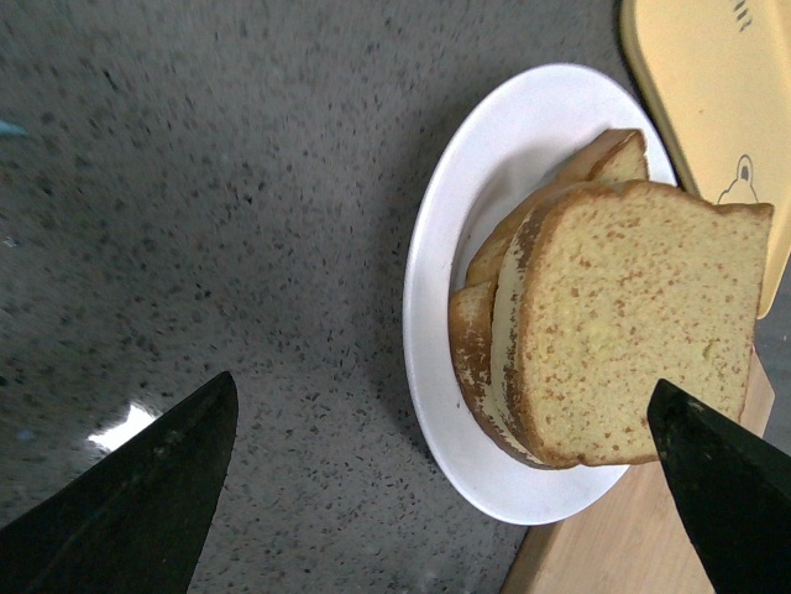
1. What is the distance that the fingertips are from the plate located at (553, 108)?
I'd put it at 5.9 inches.
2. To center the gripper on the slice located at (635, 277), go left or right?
Easy: right.
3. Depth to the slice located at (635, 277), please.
It's roughly 7.0 inches from the lens.
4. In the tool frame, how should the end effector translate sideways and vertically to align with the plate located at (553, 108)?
Move the gripper 2.1 inches right and 1.4 inches up.
